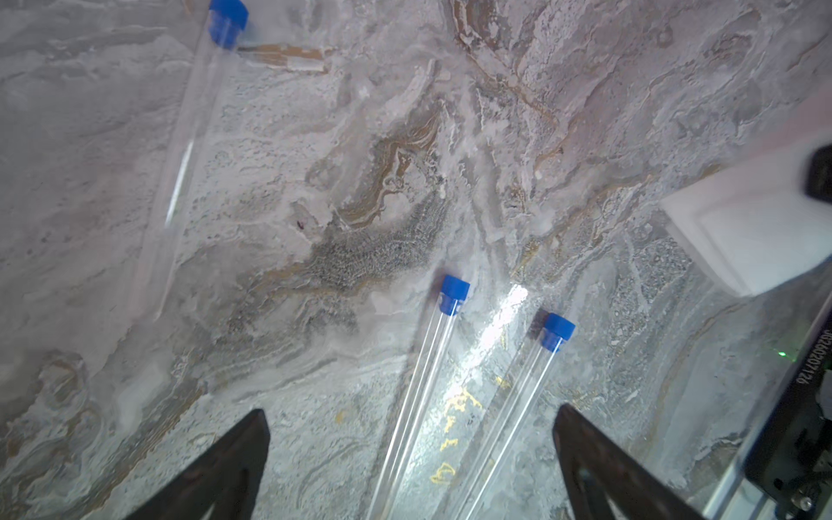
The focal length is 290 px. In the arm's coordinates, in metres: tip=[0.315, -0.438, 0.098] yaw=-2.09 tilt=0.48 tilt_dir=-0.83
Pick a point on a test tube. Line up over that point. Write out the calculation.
Test tube: at (455, 287)
Spot straight below the gripper: (391, 343)
Gap right in the image ≈ 0.035 m
Gap up in the image ≈ 0.033 m
Image right, in the arm's axes = (cos(yaw), sin(yaw)) = (cos(-2.09), sin(-2.09)) = (-0.496, -0.868)
Image up, in the arm's axes = (-sin(yaw), cos(yaw)) = (0.868, -0.496)
Move = gap right × image right + gap up × image up = 0.035 × (-0.496, -0.868) + 0.033 × (0.868, -0.496) = (0.011, -0.047) m
New position = tip + move = (0.315, -0.438) + (0.011, -0.047) = (0.326, -0.485) m
Distance to move = √(0.011² + (-0.047)²) = 0.048 m
Lined up before the move (within 0.02 m)? 0.048 ≥ 0.02, so no
